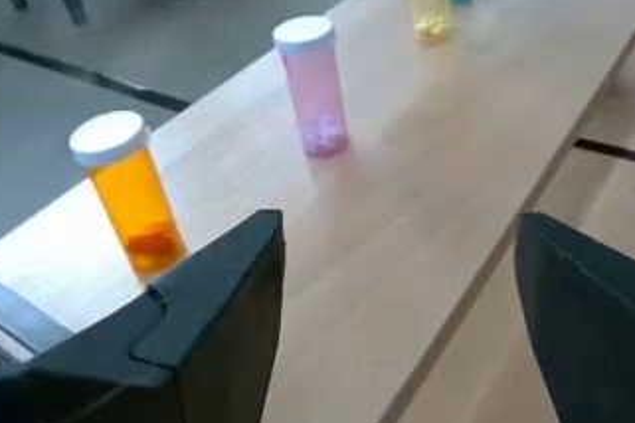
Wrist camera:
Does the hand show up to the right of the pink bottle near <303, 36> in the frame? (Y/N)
Y
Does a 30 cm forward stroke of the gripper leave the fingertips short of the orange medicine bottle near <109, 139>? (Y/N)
N
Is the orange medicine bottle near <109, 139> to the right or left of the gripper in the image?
left
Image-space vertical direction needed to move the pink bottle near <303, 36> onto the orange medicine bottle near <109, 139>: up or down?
down
